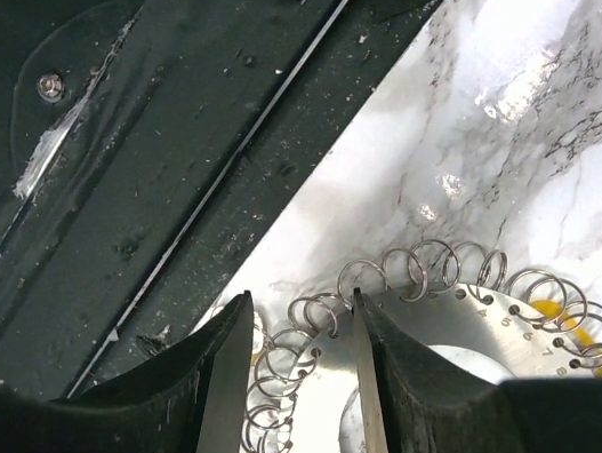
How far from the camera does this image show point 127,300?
209 mm

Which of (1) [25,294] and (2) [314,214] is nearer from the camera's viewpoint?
(2) [314,214]

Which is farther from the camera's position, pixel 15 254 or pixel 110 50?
pixel 15 254

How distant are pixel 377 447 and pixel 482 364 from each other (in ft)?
0.398

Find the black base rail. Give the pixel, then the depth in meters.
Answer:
(159, 173), 0.197 meters

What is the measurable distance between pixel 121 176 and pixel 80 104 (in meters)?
0.033

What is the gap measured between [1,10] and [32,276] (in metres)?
0.113

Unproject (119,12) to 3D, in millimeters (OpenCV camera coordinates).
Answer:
(-73, -86, 186)

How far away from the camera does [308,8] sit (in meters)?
0.181

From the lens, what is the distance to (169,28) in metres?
0.186

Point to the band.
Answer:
[318,402]

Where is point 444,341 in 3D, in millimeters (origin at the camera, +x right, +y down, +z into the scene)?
(61, 49, 186)

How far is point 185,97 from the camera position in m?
0.191

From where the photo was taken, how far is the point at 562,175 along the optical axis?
176 mm

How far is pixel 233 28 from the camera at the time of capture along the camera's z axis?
0.184 metres

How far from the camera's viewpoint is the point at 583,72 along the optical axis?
0.557ft

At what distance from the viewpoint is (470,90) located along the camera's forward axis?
0.176 m

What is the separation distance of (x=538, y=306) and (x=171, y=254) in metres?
0.166
